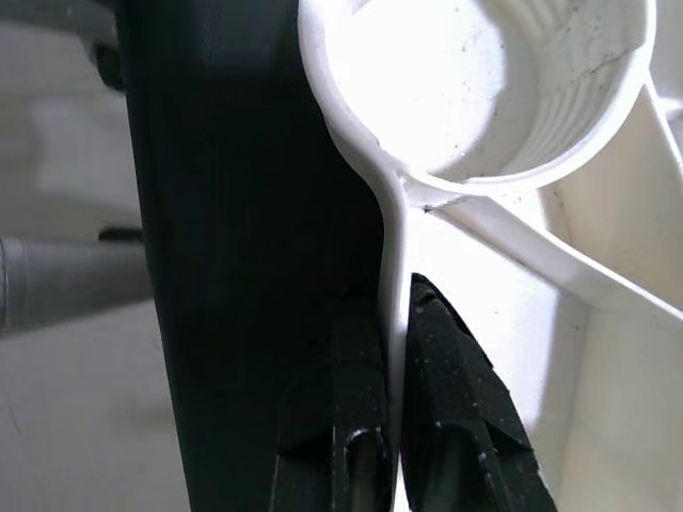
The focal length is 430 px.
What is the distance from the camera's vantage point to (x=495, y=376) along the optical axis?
0.233 feet

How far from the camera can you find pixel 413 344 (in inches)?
2.84

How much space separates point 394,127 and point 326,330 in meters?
0.077

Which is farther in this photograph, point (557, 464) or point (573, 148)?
point (557, 464)

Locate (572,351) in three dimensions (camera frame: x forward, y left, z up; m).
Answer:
(0.161, -0.086, -0.037)

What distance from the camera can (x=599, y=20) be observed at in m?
0.114

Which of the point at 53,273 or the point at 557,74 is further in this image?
the point at 53,273

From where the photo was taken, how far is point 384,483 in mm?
61

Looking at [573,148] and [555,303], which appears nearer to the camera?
[573,148]

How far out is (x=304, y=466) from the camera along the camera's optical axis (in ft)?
0.196

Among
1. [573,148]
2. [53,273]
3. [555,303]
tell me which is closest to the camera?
[573,148]

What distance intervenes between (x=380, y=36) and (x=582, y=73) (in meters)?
0.058

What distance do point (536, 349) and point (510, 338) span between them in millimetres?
14

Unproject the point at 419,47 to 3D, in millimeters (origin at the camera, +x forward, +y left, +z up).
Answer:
(131, -23, 63)

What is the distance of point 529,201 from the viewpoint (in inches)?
5.88

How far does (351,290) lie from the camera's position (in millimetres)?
85

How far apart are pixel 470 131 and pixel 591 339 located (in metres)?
0.092

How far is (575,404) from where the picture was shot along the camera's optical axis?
0.166 m

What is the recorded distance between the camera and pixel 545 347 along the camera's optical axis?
15.6 cm

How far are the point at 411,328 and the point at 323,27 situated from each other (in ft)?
0.193

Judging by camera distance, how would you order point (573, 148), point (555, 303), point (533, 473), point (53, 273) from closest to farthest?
point (533, 473) < point (573, 148) < point (555, 303) < point (53, 273)

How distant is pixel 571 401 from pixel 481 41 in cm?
13.5

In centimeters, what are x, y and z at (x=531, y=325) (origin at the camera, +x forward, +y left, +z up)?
(15.1, -6.6, -2.5)
